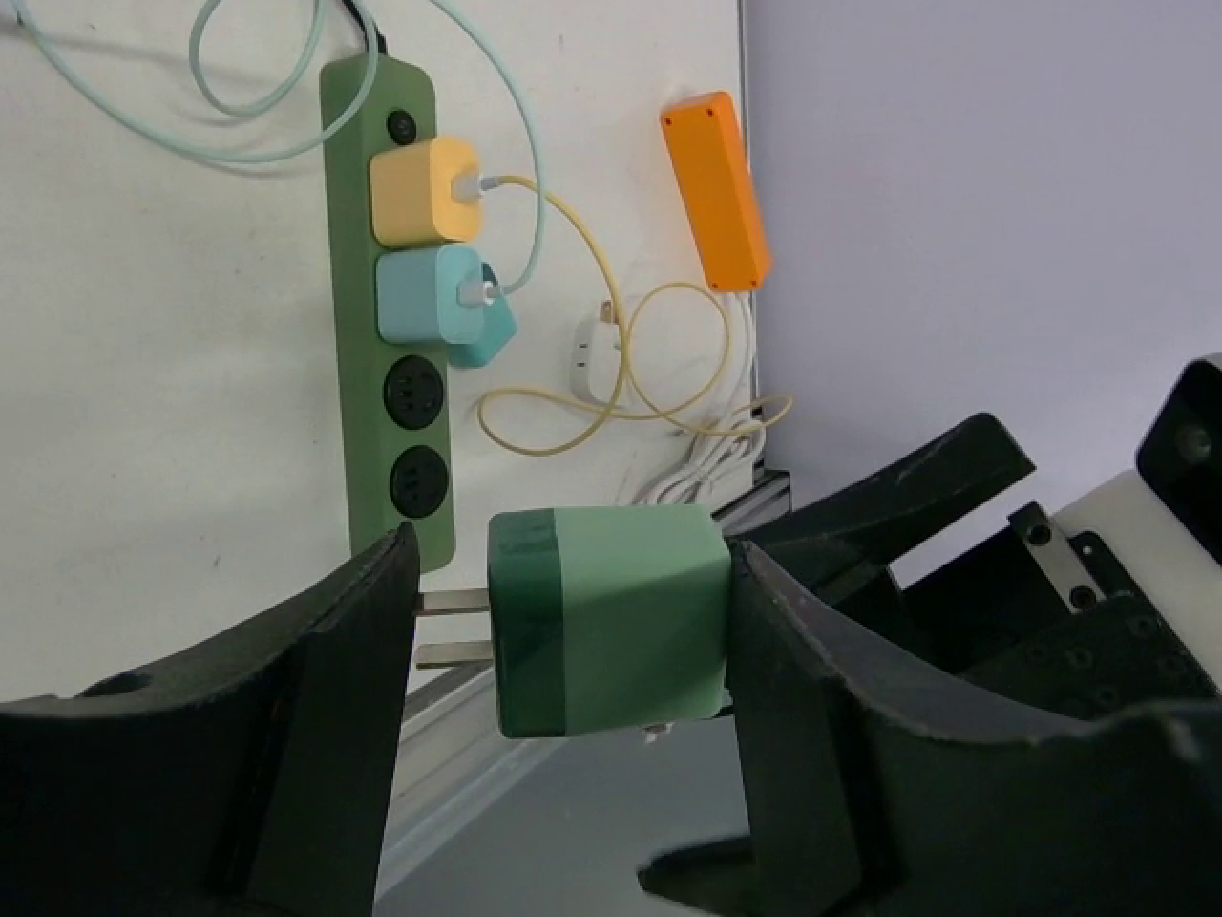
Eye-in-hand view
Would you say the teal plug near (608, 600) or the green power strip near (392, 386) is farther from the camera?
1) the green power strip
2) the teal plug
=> 1
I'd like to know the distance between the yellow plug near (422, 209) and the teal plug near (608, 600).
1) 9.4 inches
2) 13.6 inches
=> 1
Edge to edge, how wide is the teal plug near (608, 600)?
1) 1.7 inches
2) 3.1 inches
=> 1
